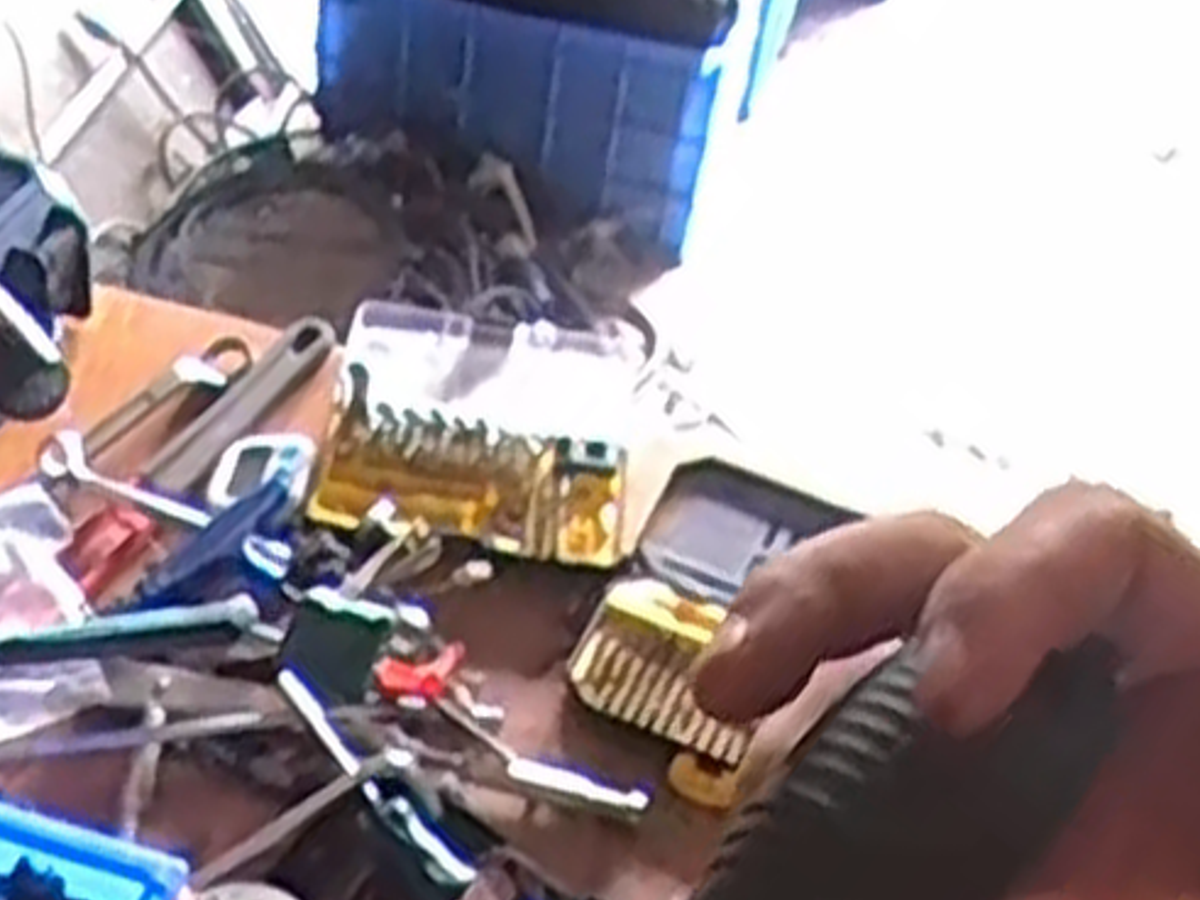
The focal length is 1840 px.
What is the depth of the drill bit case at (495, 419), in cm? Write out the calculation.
Opposite edges: (331, 404), (629, 455)
Real size: about 20.0 cm
Size in the image = sqrt((629 - 331)^2 + (455 - 404)^2) = 302 px
Depth = focal length * real size / size in the image = 1840 * 20.0 / 302 = 121.9 cm
